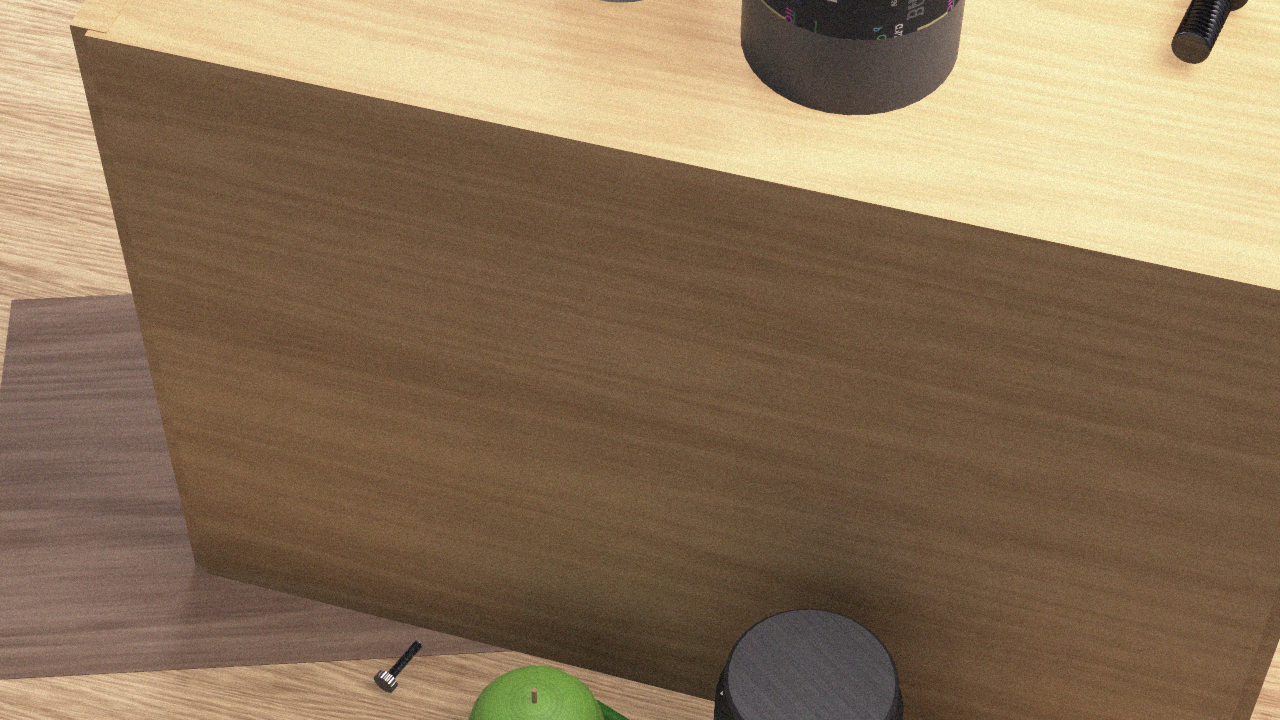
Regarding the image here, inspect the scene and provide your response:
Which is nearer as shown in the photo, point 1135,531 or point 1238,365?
point 1238,365

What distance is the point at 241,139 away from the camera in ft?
3.325

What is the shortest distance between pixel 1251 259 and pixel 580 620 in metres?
0.426

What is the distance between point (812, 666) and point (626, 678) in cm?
18.2

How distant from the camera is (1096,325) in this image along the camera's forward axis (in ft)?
3.119

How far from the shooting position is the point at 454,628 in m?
1.255

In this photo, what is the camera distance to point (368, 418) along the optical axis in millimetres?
1137

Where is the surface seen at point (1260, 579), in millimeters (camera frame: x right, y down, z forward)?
(261, 92, 1038)

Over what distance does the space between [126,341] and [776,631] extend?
1.550 feet

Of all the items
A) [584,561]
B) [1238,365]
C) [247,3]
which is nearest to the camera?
[1238,365]

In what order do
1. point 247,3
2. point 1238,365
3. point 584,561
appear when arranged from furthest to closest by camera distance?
point 584,561
point 247,3
point 1238,365

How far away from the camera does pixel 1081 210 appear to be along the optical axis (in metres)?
0.933

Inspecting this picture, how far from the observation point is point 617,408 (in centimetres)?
107.7

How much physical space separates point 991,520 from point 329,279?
0.304 meters

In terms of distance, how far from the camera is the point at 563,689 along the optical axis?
117.1 centimetres

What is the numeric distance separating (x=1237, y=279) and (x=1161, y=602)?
208 mm

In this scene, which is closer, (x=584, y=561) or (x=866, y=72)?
(x=866, y=72)

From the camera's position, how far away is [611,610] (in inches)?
47.24

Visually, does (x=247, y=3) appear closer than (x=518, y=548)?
Yes

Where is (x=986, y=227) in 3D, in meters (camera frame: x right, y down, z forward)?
(0.130, -0.050, 0.928)

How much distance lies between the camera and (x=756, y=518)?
110.9cm

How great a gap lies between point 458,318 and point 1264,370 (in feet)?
1.113

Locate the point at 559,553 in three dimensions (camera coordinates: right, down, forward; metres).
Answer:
(-0.038, 0.092, 1.176)
